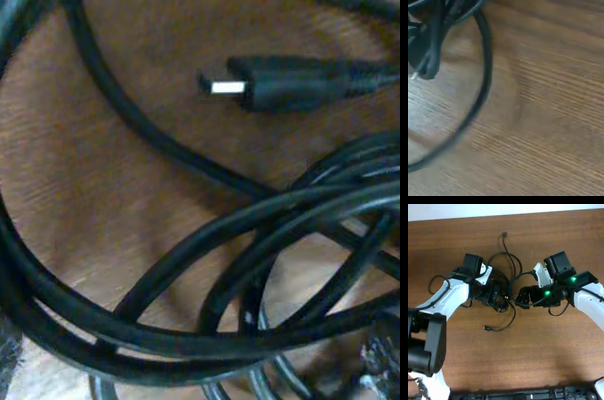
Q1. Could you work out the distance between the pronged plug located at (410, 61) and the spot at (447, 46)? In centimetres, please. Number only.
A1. 3.3

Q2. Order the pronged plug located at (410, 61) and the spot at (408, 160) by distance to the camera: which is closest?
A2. pronged plug located at (410, 61)

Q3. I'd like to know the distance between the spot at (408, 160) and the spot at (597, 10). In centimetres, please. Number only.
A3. 17.2

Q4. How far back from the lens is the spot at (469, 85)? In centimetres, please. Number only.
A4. 21.7

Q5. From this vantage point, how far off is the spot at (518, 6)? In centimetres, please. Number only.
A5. 19.5

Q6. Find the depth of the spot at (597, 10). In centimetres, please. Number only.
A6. 18.0

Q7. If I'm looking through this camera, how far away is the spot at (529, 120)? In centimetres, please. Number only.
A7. 20.6

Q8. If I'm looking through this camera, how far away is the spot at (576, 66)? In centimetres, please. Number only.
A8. 18.9

